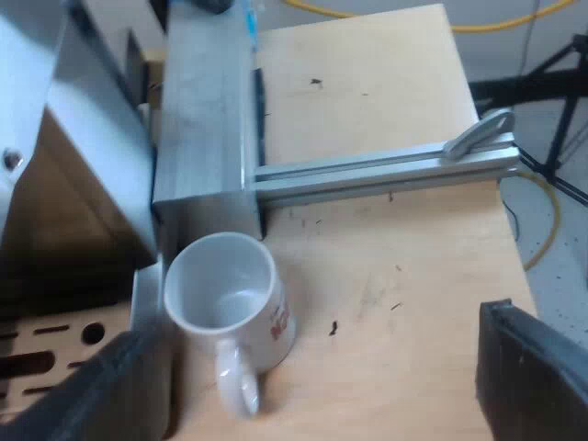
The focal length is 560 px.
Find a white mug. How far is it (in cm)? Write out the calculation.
Pixel: (230, 299)
Edge pixels: (193, 243), (272, 367)
Size in pixels = sqrt((272 - 193)**2 + (367 - 243)**2) = 147 px
True size ~ 11.8 cm
Depth = focal length * true size / size in pixels = 560 * 11.8 / 147 = 45.0 cm
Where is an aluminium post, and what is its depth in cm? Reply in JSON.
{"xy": [202, 119], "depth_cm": 51.3}
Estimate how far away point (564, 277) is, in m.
1.261
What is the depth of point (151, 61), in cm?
68.4
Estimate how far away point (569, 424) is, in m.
0.079
